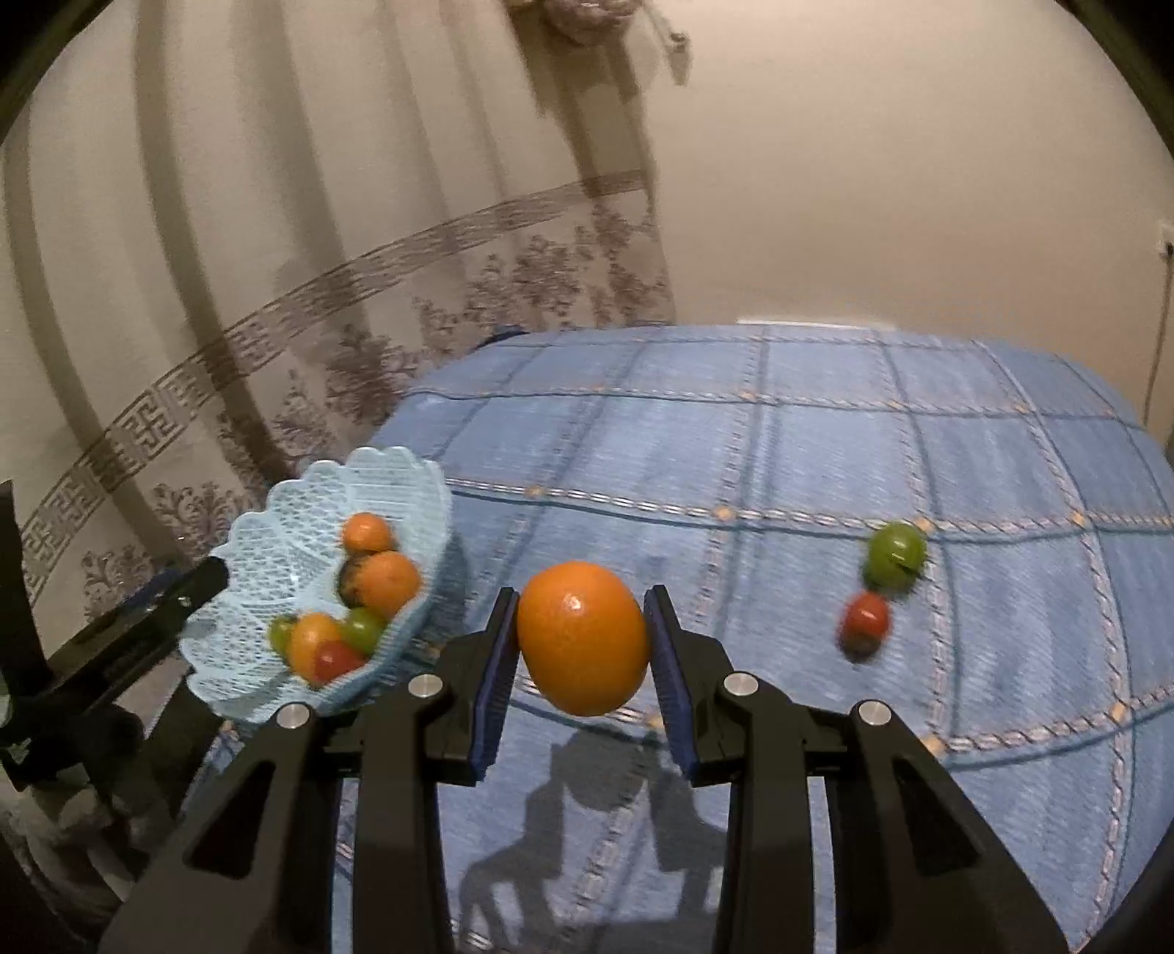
Does the orange at 580,624 fall short of being as far from the camera as the green tomato at 894,561? -> yes
A gripper sweeps horizontally across the image from the left edge to the right edge. Which does it pass first, the green tomato at 894,561 or the orange at 580,624? -> the orange
To centre the green tomato at 894,561 by extending the frame, which side should I extend, right or left? -> right
